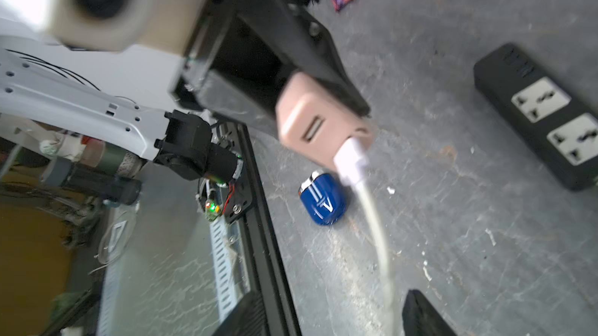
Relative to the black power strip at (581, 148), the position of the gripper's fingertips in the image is lower.
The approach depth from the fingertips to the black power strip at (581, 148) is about 14 cm.
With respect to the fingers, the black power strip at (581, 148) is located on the right.
